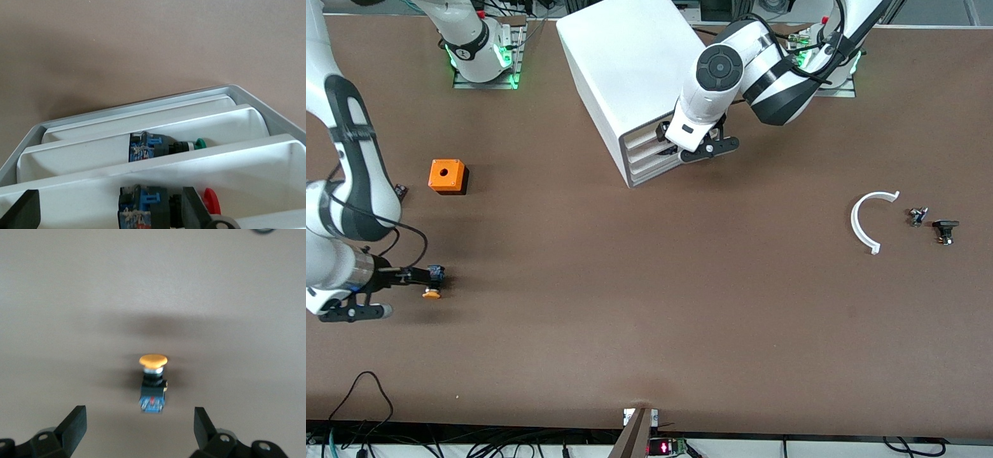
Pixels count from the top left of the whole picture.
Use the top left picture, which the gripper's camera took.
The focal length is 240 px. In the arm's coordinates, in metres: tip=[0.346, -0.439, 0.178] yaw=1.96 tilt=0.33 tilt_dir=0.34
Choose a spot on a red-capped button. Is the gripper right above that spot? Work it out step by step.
Red-capped button: pixel (166, 207)
Spot straight below the gripper: (114, 165)
Error right in the picture ~ 0.039 m
Error up in the picture ~ -0.018 m
Picture right, in the arm's axes = (cos(yaw), sin(yaw)) = (cos(1.96), sin(1.96)) = (-0.379, 0.925)
Picture up, in the arm's axes = (-sin(yaw), cos(yaw)) = (-0.925, -0.379)
Move = error right * picture right + error up * picture up = 0.039 * (-0.379, 0.925) + (-0.018) * (-0.925, -0.379) = (0.002, 0.043) m
Goal = tip + move = (0.346, -0.439) + (0.002, 0.043) = (0.348, -0.396) m
Distance to move = sqrt(0.002**2 + 0.043**2) = 0.043 m
Lined up (within 0.02 m)? 0.043 >= 0.02, so no
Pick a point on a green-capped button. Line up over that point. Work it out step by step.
Green-capped button: pixel (166, 145)
Spot straight below the gripper: (114, 165)
Error right in the picture ~ 0.047 m
Error up in the picture ~ -0.011 m (measured in the arm's xy plane; from this camera angle, the point appears above the landing spot)
Picture right, in the arm's axes = (cos(yaw), sin(yaw)) = (cos(1.96), sin(1.96)) = (-0.379, 0.925)
Picture up, in the arm's axes = (-sin(yaw), cos(yaw)) = (-0.925, -0.379)
Move = error right * picture right + error up * picture up = 0.047 * (-0.379, 0.925) + (-0.011) * (-0.925, -0.379) = (-0.008, 0.048) m
Goal = tip + move = (0.346, -0.439) + (-0.008, 0.048) = (0.338, -0.391) m
Distance to move = sqrt((-0.008)**2 + 0.048**2) = 0.049 m
Lined up to begin with (within 0.02 m)? 0.049 >= 0.02, so no
